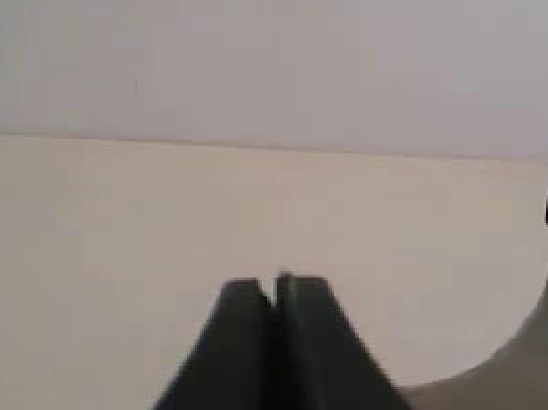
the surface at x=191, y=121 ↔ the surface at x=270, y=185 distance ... 8.7 cm
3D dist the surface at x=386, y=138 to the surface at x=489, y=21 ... 13.7 cm
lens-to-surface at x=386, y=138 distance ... 84.7 cm
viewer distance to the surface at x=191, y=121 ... 76.7 cm
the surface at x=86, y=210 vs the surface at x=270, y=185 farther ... the surface at x=270, y=185
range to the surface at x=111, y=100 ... 73.0 cm
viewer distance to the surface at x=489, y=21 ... 80.6 cm
